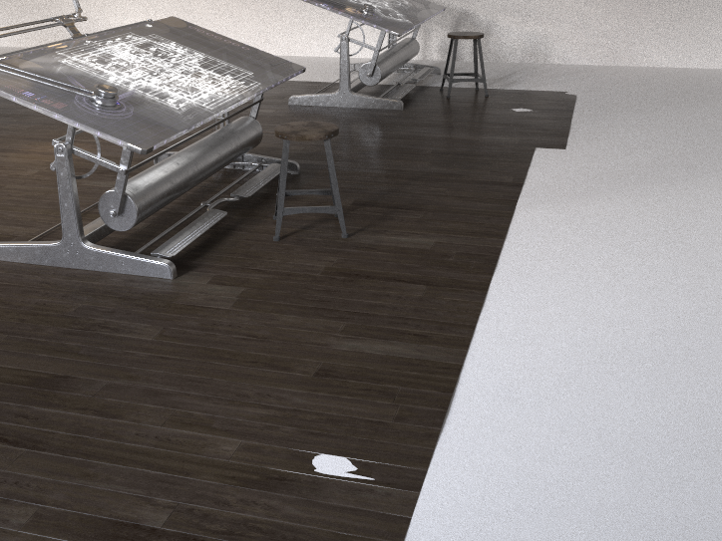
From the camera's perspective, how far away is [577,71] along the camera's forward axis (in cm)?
881

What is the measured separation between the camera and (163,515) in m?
2.35

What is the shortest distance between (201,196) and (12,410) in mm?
2326

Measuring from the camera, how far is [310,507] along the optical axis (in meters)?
2.39

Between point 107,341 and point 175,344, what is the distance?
0.26 meters

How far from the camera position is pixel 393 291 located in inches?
147

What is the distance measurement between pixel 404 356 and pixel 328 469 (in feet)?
2.42

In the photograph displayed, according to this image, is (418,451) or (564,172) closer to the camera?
(418,451)

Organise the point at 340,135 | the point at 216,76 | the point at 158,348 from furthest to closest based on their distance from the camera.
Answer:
the point at 340,135
the point at 216,76
the point at 158,348

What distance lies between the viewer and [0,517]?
7.69 feet

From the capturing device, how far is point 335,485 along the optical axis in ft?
8.14

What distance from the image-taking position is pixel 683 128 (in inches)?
256

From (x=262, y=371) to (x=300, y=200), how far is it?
196 centimetres

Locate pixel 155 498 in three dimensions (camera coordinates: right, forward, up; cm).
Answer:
(-56, 242, -63)

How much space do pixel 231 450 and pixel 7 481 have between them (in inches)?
25.1

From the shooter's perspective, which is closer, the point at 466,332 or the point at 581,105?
the point at 466,332

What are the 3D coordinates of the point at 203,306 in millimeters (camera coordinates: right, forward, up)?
(-642, 3594, -146)

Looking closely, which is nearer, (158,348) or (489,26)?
(158,348)

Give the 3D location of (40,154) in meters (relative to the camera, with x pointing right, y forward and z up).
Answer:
(-2.16, 5.88, 0.78)

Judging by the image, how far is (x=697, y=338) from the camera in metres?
3.33

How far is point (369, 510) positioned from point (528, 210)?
2692mm

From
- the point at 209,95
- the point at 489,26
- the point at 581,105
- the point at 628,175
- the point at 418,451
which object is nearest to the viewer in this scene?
the point at 418,451

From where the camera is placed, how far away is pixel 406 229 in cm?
446
